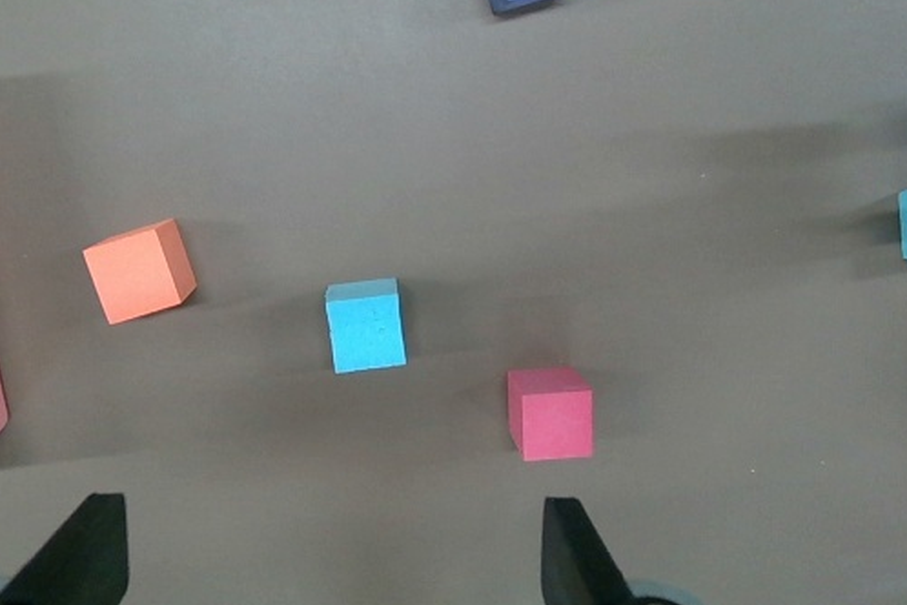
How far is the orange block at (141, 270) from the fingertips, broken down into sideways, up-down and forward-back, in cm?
left by 17.7 cm, up by 1.0 cm, forward by 38.3 cm
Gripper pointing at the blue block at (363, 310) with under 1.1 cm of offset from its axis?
no
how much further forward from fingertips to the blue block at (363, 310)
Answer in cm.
39.1 cm
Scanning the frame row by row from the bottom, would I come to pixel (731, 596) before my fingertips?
yes
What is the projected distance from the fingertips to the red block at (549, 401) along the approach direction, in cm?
40.8 cm
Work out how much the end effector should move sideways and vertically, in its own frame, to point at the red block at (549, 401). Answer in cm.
right by 14.6 cm, down by 10.1 cm
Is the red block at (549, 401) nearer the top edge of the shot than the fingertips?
yes
